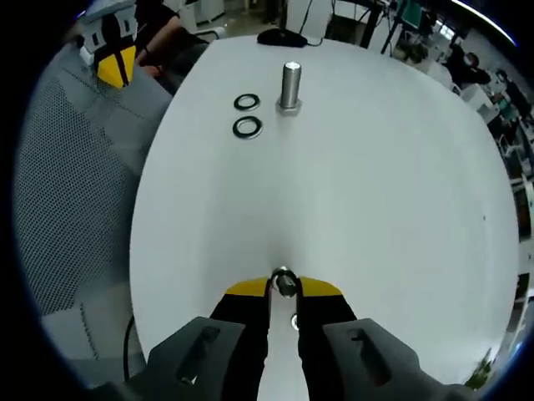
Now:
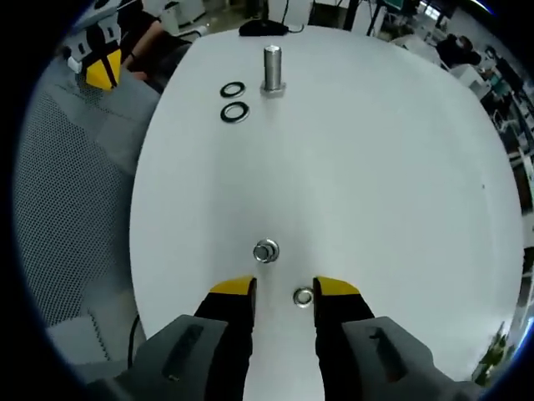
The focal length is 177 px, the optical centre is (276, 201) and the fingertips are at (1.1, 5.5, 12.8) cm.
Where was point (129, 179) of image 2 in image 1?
[135, 179]
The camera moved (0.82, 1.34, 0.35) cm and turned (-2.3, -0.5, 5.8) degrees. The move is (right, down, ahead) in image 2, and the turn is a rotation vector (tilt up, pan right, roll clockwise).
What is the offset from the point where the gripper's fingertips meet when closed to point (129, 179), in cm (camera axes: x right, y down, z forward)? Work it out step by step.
Same point in image 1: (135, 179)
Lens distortion: too large to triangulate
Depth by eye ≈ 18.8 cm
Right of the camera ≈ -21.2 cm
Down from the camera ≈ -3.2 cm
From the fingertips = (right, down, depth) - fingertips = (-21.2, -3.2, 18.8) - (1.1, 5.5, 12.8) = (-22.3, -8.7, 6.0) cm
Between the fingers? no
